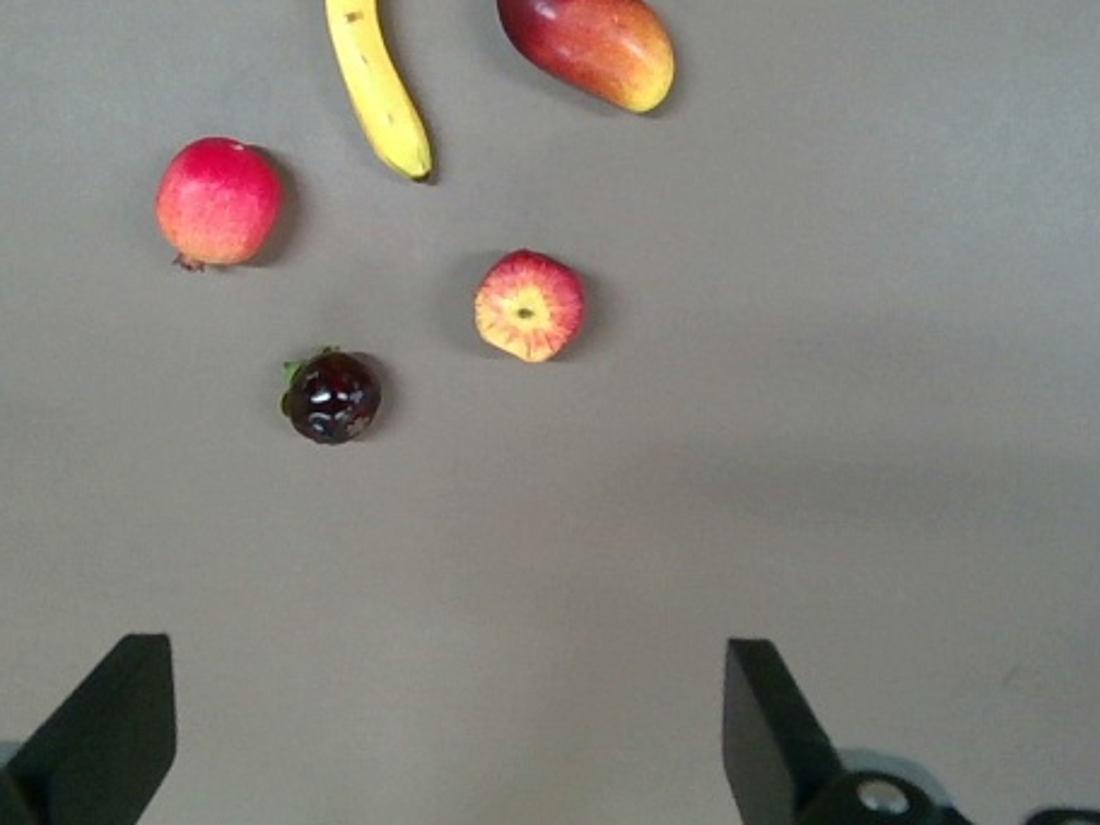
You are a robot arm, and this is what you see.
Hey, how wide's the dark berry?
6.2 centimeters.

Width of the apple at [529, 305] please.
6.3 centimeters.

